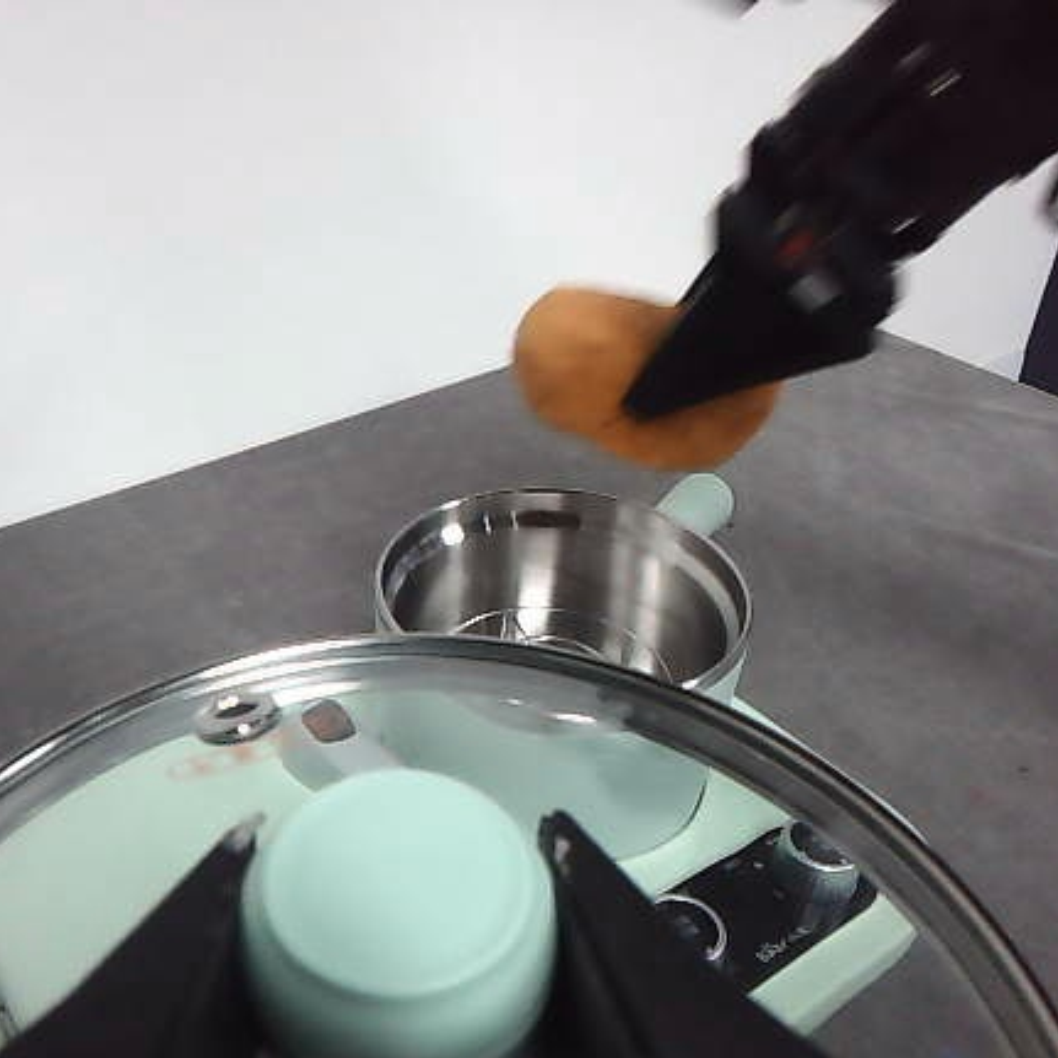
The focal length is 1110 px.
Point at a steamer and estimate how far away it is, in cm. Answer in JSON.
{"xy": [565, 578], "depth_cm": 53.0}
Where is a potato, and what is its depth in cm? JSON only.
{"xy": [590, 369], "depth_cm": 39.5}
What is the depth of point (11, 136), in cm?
65.1
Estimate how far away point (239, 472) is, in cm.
83.1
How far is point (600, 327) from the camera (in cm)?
39.0
